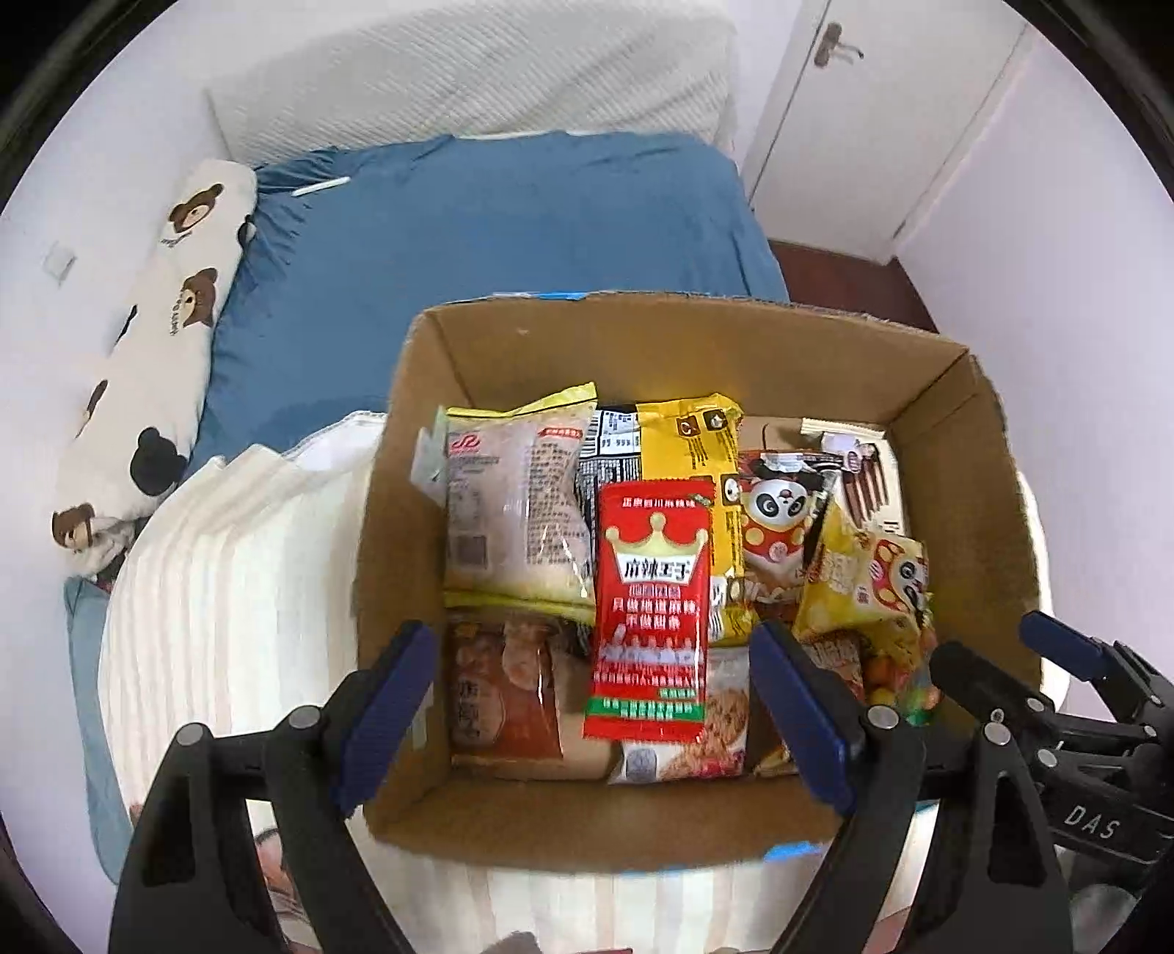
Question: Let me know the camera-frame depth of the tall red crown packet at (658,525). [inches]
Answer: 8.6

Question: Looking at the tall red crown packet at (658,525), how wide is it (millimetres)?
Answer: 53

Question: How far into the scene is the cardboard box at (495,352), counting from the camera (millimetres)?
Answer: 228

